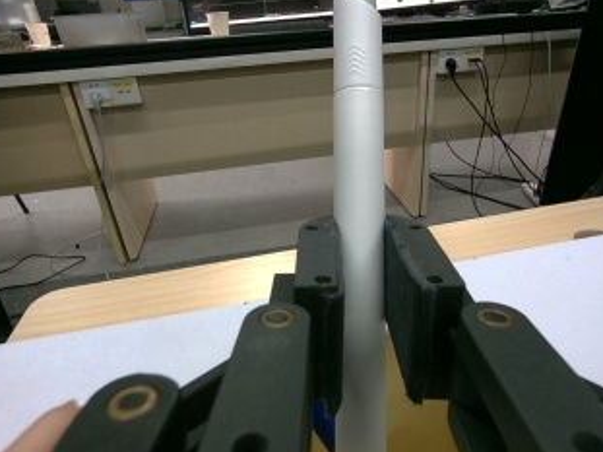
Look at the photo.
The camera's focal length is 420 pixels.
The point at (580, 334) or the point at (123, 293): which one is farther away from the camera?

point at (123, 293)

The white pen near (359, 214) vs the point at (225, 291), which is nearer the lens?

white pen near (359, 214)

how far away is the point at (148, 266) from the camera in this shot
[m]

1.683

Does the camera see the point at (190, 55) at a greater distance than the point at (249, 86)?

No

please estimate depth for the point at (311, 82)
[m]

1.498

